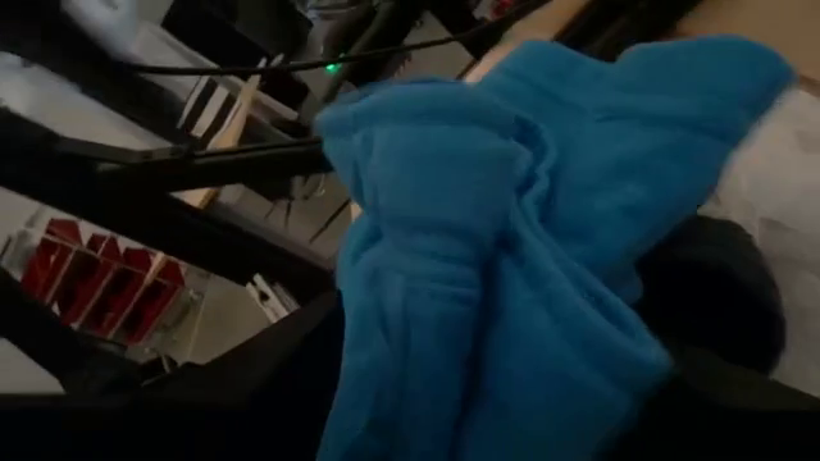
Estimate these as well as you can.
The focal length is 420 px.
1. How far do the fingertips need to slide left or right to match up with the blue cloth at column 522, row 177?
right: 0.014 m
